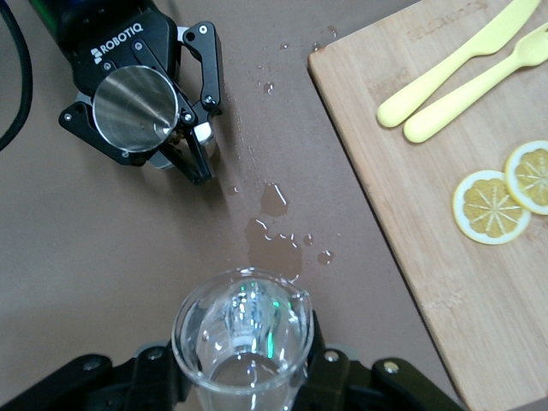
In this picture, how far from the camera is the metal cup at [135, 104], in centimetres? 19.0
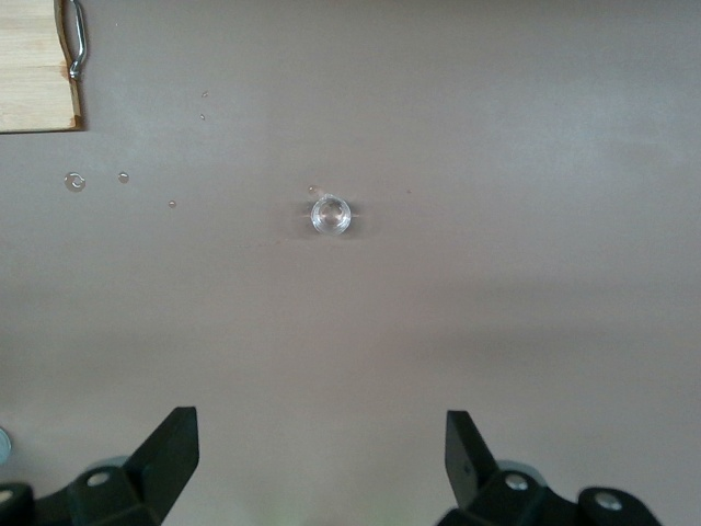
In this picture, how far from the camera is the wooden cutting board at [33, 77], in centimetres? 52.0
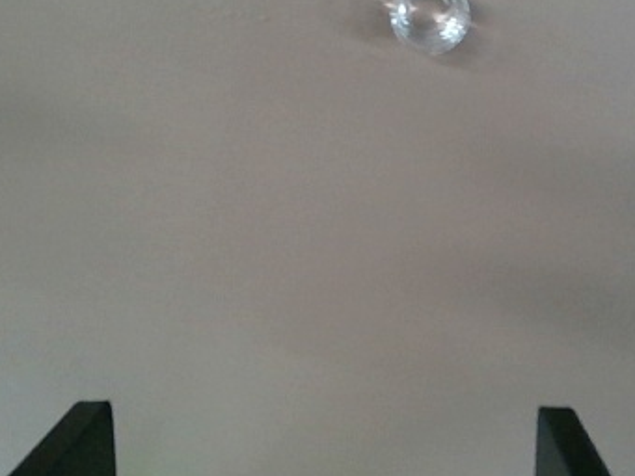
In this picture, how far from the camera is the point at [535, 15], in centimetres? 48.1
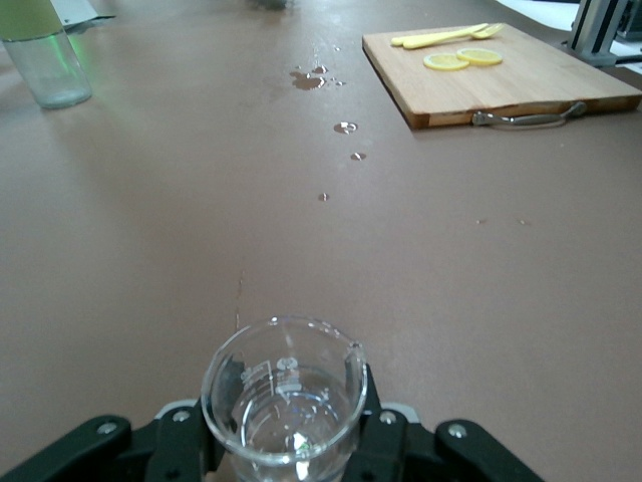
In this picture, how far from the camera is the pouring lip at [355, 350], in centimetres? 15.1
